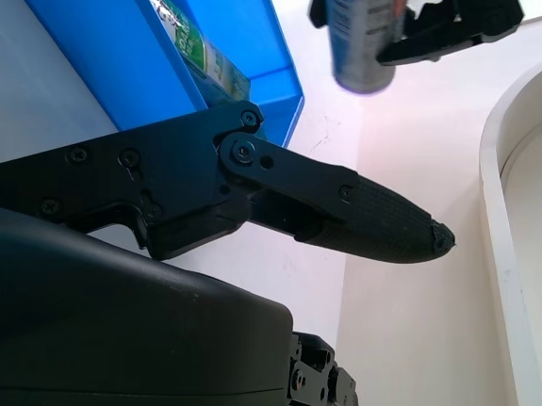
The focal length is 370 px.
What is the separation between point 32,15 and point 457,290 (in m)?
0.620

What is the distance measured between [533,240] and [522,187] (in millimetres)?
96

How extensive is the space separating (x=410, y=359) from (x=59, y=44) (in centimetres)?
58.4

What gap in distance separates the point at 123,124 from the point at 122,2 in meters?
0.079

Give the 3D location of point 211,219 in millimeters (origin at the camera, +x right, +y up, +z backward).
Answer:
(-13, -4, -83)

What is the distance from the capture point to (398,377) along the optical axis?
1.810 feet

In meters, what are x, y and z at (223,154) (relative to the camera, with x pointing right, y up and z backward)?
(-0.011, 0.011, -0.083)

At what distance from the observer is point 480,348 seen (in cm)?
53.0

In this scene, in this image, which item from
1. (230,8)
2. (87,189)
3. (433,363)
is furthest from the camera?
(433,363)

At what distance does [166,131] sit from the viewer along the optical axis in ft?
0.268

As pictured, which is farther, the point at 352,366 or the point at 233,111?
the point at 352,366

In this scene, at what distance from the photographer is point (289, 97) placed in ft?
1.117

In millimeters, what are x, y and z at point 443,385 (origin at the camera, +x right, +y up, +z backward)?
(248, -263, -522)

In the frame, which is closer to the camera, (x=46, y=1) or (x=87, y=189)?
(x=87, y=189)

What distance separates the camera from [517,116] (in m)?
0.599

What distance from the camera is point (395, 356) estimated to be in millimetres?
570

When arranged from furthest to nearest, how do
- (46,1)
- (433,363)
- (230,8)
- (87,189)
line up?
(433,363)
(230,8)
(46,1)
(87,189)

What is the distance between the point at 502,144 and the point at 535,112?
0.083m

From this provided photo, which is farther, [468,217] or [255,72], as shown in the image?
[468,217]

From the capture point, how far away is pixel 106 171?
76mm

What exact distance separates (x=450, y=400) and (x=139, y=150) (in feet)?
1.929

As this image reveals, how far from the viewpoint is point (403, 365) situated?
55.7 cm

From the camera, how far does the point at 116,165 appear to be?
77 millimetres
